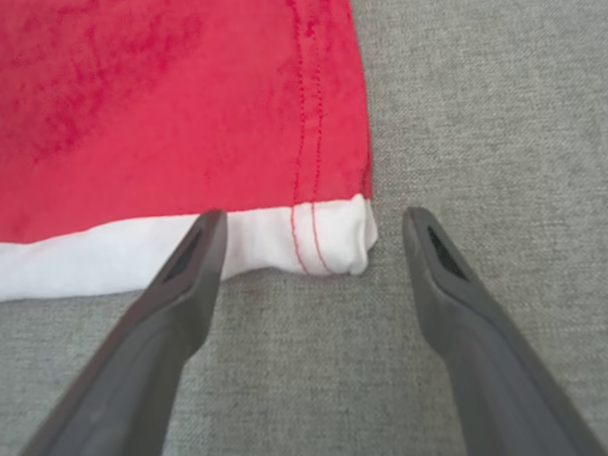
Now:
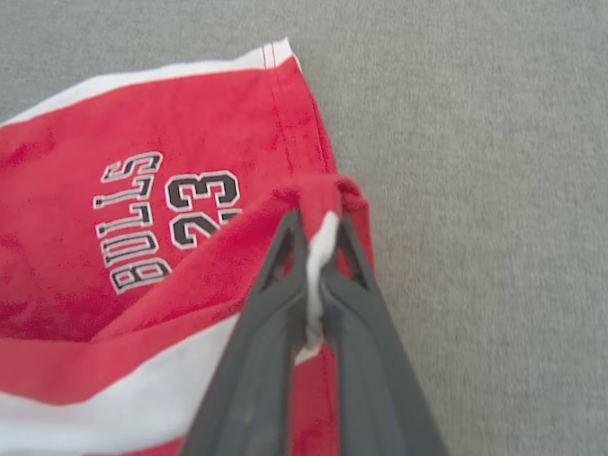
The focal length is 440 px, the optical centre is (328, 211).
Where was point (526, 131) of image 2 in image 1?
out of view
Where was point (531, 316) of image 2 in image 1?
out of view
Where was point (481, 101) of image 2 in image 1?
out of view
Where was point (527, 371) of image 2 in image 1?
out of view
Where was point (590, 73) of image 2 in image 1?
out of view
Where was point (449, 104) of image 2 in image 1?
out of view
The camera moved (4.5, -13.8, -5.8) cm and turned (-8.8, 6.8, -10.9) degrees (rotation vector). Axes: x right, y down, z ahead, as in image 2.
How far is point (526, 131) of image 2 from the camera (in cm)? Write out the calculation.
Match in image 1: out of view, so can't triangulate
Estimated depth ~ 22.6 cm
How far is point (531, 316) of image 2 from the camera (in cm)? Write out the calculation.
Match in image 1: out of view, so can't triangulate
Estimated depth ~ 19.3 cm
